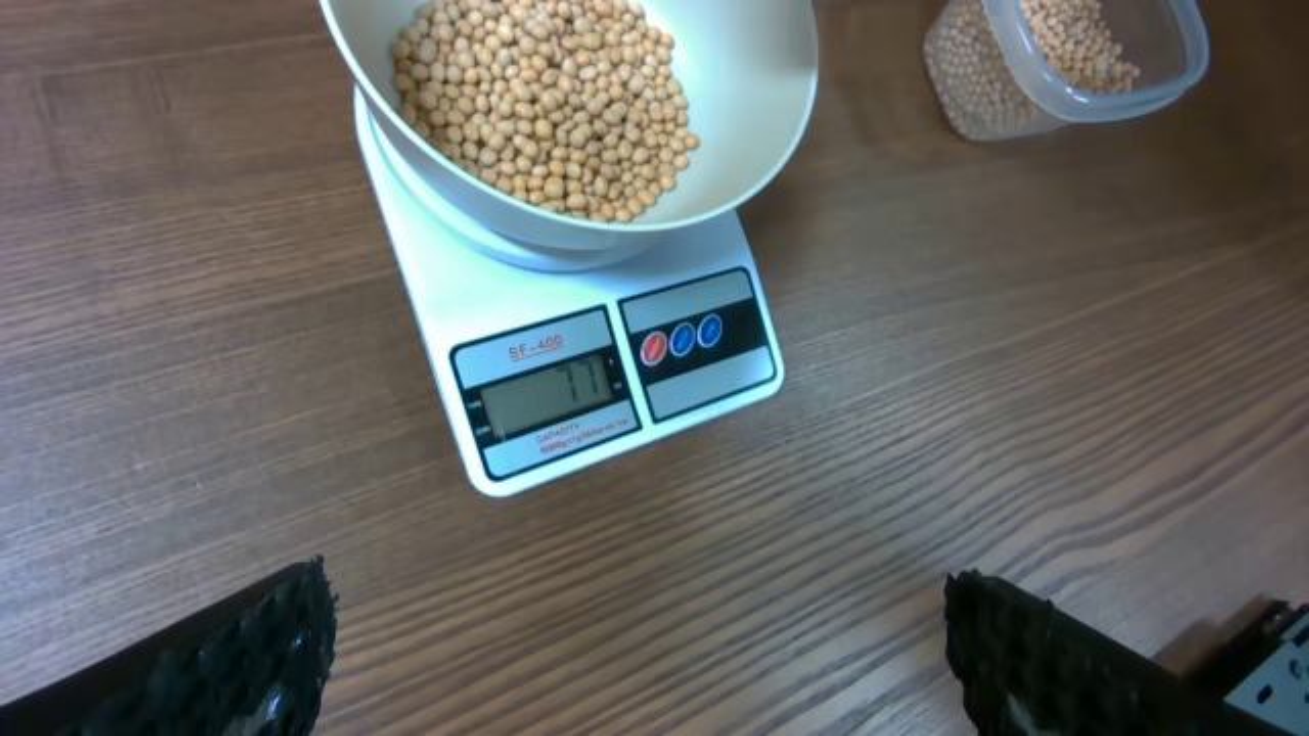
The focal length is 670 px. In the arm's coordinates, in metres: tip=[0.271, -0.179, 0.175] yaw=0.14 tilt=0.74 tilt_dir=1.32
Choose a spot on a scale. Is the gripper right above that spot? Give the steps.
Scale: at (602, 348)
Going straight down, the gripper lands at: (498, 546)
Gap right in the image ≈ 0.036 m
Gap up in the image ≈ 0.081 m
Image right, in the arm's axes = (cos(yaw), sin(yaw)) = (cos(0.14), sin(0.14)) = (0.990, 0.140)
Image up, in the arm's axes = (-sin(yaw), cos(yaw)) = (-0.140, 0.990)
Move = gap right · image right + gap up · image up = 0.036 · (0.990, 0.140) + 0.081 · (-0.140, 0.990) = (0.024, 0.085) m
Goal = tip + move = (0.271, -0.179) + (0.024, 0.085) = (0.295, -0.094) m
Distance to move = √(0.024² + 0.085²) = 0.088 m
Lined up (within 0.02 m)? 0.088 ≥ 0.02, so no
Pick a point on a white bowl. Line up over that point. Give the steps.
White bowl: at (747, 39)
Going straight down, the gripper lands at: (498, 546)
Gap right in the image ≈ 0.075 m
Gap up in the image ≈ 0.198 m
Image right, in the arm's axes = (cos(yaw), sin(yaw)) = (cos(0.14), sin(0.14)) = (0.990, 0.140)
Image up, in the arm's axes = (-sin(yaw), cos(yaw)) = (-0.140, 0.990)
Move = gap right · image right + gap up · image up = 0.075 · (0.990, 0.140) + 0.198 · (-0.140, 0.990) = (0.047, 0.207) m
Goal = tip + move = (0.271, -0.179) + (0.047, 0.207) = (0.318, 0.028) m
Distance to move = √(0.047² + 0.207²) = 0.212 m
Lined up already (within 0.02 m)? 0.212 ≥ 0.02, so no
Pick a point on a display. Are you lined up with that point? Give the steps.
Display: at (547, 395)
Going straight down, the gripper lands at: (498, 546)
Gap right in the image ≈ 0.013 m
Gap up in the image ≈ 0.060 m
Image right, in the arm's axes = (cos(yaw), sin(yaw)) = (cos(0.14), sin(0.14)) = (0.990, 0.140)
Image up, in the arm's axes = (-sin(yaw), cos(yaw)) = (-0.140, 0.990)
Move = gap right · image right + gap up · image up = 0.013 · (0.990, 0.140) + 0.060 · (-0.140, 0.990) = (0.004, 0.061) m
Goal = tip + move = (0.271, -0.179) + (0.004, 0.061) = (0.275, -0.118) m
Distance to move = √(0.004² + 0.061²) = 0.061 m
Lined up (within 0.02 m)? 0.061 ≥ 0.02, so no
